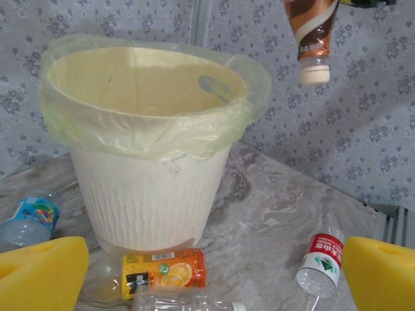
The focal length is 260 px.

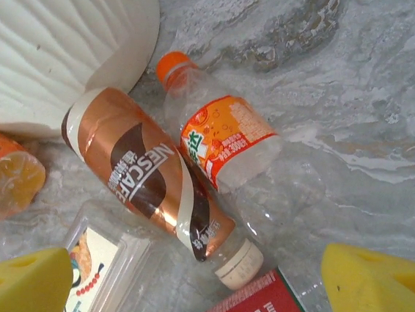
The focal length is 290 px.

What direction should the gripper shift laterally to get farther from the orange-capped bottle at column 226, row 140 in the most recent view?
left

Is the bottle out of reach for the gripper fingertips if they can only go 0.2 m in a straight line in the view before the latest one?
Yes

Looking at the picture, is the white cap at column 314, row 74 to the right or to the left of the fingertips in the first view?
right

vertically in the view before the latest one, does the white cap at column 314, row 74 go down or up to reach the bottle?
down

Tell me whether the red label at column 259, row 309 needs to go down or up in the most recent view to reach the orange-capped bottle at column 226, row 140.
up

